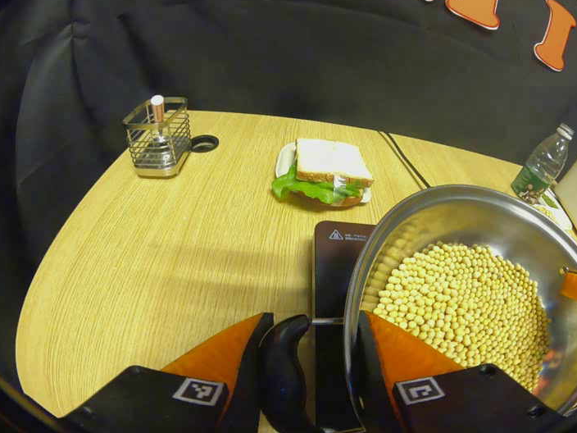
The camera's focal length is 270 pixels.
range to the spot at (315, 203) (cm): 33.2
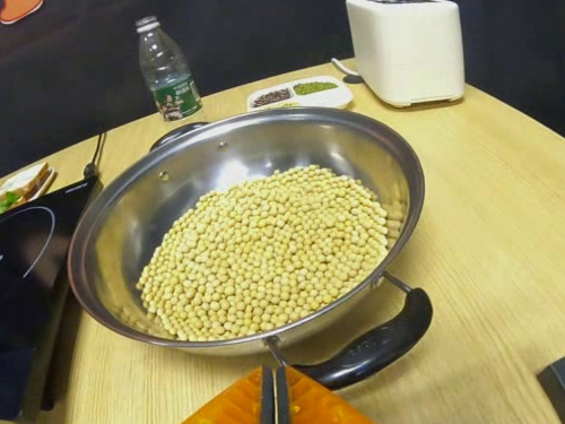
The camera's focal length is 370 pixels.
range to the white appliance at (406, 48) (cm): 39.2
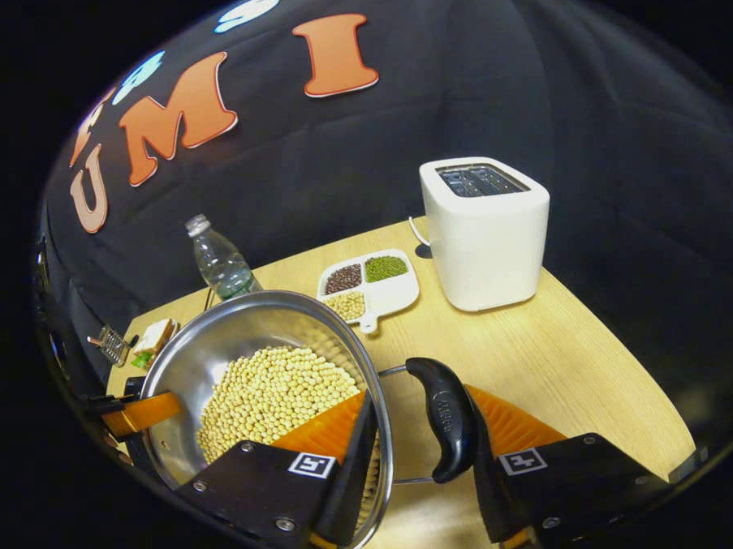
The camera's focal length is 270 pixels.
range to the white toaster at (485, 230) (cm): 21.9
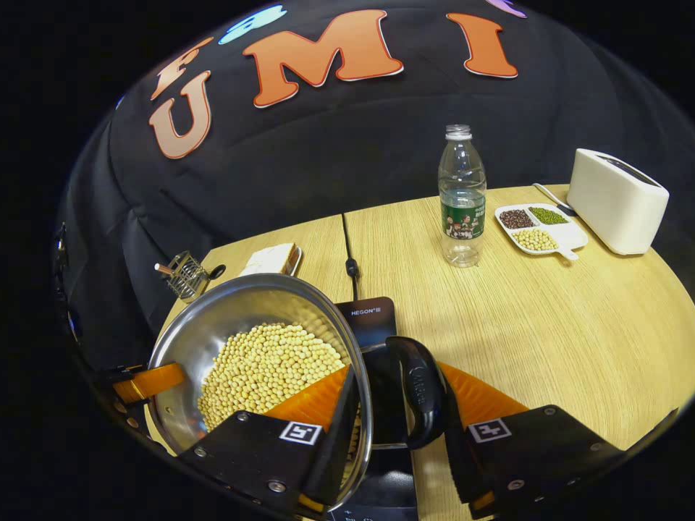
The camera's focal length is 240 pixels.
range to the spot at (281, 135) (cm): 48.4
